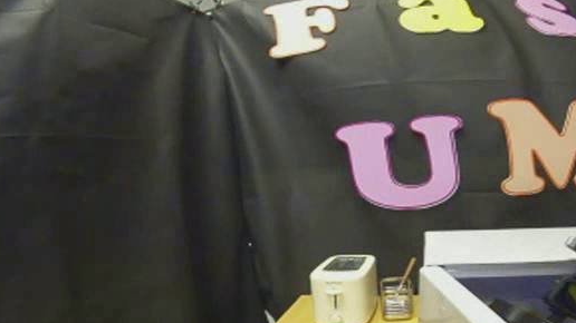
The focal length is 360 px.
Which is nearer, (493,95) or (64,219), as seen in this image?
(64,219)

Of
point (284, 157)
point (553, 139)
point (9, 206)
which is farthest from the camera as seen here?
point (284, 157)

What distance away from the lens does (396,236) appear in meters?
0.89

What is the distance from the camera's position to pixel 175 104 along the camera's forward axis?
34.19 inches

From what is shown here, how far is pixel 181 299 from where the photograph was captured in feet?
2.44

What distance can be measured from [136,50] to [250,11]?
414 millimetres

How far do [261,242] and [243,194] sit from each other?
0.17m

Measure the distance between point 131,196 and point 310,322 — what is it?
53.5cm

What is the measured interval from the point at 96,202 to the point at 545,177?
103.3 centimetres

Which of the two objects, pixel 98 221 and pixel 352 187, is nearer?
pixel 98 221

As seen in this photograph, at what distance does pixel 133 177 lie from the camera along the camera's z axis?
0.72 meters

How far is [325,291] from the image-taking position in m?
0.71

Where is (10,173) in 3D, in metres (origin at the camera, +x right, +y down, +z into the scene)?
(-0.478, -0.013, 0.484)

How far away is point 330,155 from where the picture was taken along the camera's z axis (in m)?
0.95

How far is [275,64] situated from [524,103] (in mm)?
683

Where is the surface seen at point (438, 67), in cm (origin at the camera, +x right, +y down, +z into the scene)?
(37.8, -29.6, 83.5)

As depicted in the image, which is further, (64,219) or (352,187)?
(352,187)

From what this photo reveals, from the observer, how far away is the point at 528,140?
751 millimetres

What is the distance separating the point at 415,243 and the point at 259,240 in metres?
0.44

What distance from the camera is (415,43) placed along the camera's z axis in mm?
852

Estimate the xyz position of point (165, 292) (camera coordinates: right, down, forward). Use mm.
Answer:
(-279, 325, 713)

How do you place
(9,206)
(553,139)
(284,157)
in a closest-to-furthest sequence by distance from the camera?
(9,206) < (553,139) < (284,157)

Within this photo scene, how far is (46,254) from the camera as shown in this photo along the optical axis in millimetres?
506
